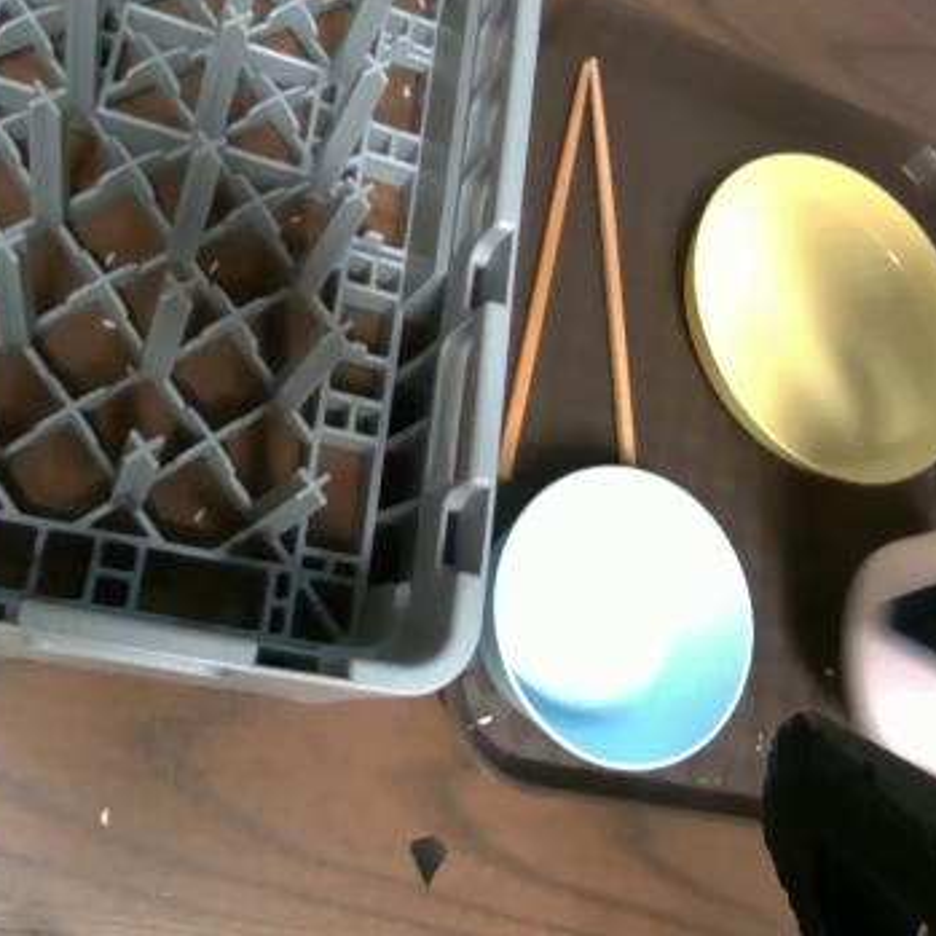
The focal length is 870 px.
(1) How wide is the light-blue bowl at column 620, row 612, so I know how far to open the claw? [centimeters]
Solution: 11.3
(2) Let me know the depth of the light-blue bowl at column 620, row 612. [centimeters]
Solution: 39.0
